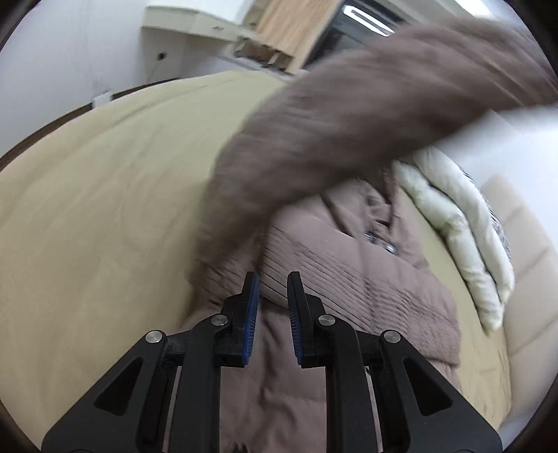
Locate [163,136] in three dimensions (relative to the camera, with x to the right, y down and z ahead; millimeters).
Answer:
(-178, -147, 300)

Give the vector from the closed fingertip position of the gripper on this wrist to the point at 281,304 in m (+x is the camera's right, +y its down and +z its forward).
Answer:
(0.007, 0.033, 0.049)

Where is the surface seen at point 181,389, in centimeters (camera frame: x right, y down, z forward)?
(-2.5, 4.4, 4.2)

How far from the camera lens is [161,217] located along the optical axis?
0.187 m

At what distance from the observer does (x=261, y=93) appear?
0.715m

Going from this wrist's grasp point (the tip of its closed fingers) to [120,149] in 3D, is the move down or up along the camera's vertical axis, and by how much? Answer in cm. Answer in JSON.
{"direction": "up", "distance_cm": 14.4}

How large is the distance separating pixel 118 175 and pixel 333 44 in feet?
10.637

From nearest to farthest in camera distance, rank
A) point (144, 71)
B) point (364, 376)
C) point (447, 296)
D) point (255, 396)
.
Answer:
point (364, 376) → point (255, 396) → point (447, 296) → point (144, 71)

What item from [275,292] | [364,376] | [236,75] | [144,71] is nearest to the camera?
[364,376]

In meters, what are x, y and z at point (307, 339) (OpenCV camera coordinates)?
(0.012, 0.040, 0.068)

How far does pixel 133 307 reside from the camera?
12.8cm

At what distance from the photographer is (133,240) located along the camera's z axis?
160 mm

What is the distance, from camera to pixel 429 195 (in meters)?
0.783

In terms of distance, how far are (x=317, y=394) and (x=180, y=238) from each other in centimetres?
18.3

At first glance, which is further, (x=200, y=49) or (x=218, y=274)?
(x=200, y=49)

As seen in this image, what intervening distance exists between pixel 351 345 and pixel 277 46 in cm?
305.6

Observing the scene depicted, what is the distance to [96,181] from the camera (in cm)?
17.4

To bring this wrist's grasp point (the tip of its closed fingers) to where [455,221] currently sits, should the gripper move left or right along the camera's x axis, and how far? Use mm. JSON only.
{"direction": "right", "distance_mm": 777}

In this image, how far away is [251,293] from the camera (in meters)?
0.095

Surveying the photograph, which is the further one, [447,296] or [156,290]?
[447,296]

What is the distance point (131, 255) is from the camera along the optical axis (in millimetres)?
152

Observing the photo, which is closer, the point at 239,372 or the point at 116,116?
the point at 239,372

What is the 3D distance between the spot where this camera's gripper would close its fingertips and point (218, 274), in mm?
52

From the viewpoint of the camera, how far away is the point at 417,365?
47 mm

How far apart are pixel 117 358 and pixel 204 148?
0.316 metres

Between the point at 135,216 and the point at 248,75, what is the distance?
1.020 meters

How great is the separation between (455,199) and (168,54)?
243.5 centimetres
